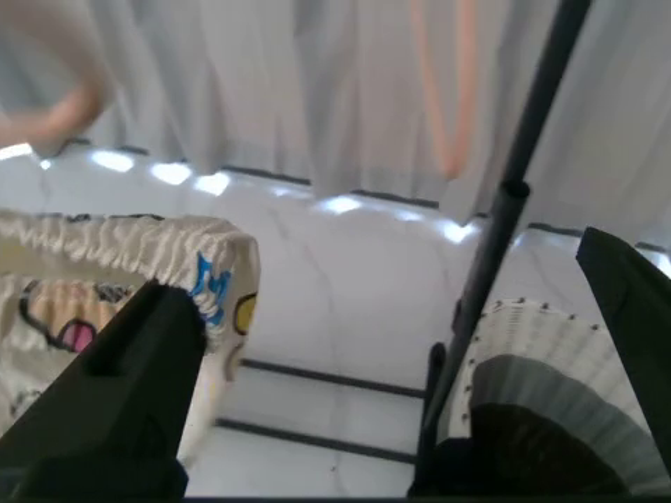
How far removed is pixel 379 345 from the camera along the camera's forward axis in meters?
1.140

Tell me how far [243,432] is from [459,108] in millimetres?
945

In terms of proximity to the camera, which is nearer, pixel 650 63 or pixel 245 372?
pixel 650 63

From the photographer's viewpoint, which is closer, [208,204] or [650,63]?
[650,63]

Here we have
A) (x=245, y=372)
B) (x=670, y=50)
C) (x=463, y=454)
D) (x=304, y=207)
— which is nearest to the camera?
(x=463, y=454)

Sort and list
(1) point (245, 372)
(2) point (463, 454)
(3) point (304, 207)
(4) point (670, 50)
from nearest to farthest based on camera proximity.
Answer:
(2) point (463, 454), (4) point (670, 50), (1) point (245, 372), (3) point (304, 207)

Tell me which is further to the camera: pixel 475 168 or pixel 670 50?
pixel 475 168

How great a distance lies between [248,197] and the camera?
4.773 feet

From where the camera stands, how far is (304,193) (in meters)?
1.451

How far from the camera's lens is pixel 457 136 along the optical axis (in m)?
1.212

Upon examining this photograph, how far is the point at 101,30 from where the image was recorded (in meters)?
1.206

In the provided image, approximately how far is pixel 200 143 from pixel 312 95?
40.6 cm

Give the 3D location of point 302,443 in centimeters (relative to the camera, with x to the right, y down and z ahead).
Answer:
(-7.1, 42.4, 100.9)

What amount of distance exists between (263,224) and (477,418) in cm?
82.1

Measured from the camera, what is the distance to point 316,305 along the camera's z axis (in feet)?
3.997

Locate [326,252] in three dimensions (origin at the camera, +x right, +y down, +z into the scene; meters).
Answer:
(-0.024, 0.002, 1.319)

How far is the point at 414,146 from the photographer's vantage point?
1.283 m

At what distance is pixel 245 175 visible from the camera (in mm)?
1503

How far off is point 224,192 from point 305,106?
41.3 cm

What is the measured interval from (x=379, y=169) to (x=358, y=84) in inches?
10.58

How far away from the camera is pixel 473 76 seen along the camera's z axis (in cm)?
108.6

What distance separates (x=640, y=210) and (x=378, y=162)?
73.3 centimetres

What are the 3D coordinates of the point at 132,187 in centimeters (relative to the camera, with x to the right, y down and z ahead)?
(-64.7, -20.3, 150.1)
